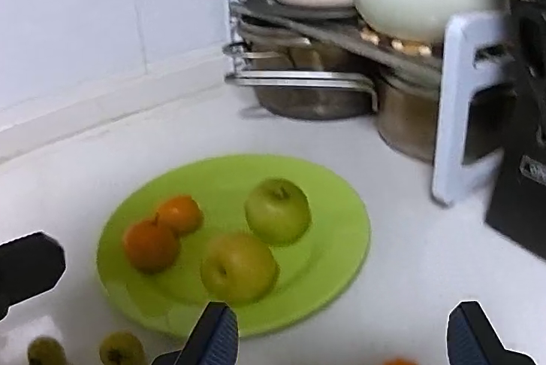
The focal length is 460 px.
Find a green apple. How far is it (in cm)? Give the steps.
Pixel: (237, 267)
Edge pixels: (206, 253), (273, 284)
Apparent span = sqrt((273 - 206)**2 + (284 - 253)**2) = 74 px
Actual span ~ 4.9 cm
Depth = focal length * actual span / apparent span = 460 * 4.9 / 74 = 30.5 cm
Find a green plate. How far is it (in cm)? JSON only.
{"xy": [321, 264], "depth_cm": 33.2}
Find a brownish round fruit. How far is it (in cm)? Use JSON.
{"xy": [149, 244], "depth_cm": 31.9}
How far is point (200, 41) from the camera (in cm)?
61.7
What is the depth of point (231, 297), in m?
0.291
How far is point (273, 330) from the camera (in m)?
0.297
